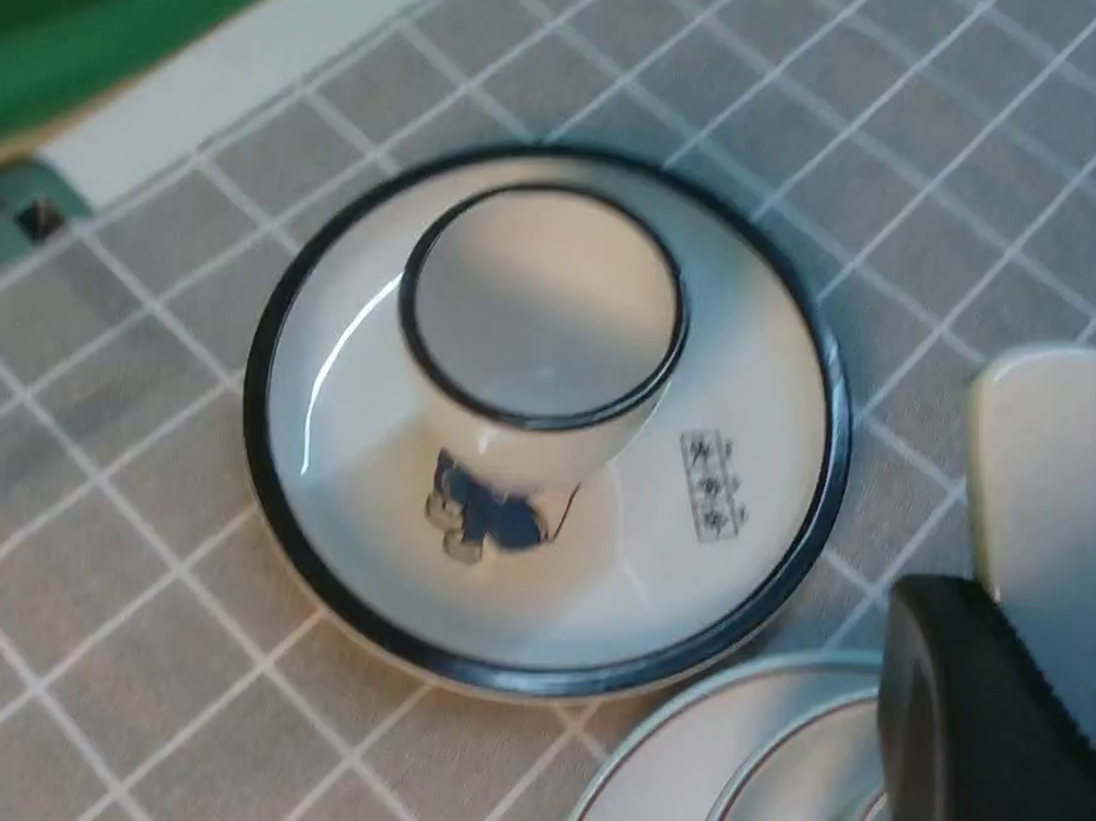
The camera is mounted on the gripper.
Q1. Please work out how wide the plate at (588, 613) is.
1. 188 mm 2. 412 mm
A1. 1

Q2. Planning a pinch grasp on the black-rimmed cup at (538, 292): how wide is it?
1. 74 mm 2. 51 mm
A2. 1

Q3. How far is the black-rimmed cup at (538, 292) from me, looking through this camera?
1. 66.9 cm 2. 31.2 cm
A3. 2

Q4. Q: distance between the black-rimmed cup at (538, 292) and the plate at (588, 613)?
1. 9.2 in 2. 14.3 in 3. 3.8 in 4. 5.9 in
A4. 3

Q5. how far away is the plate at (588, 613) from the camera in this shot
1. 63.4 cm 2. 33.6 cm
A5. 2

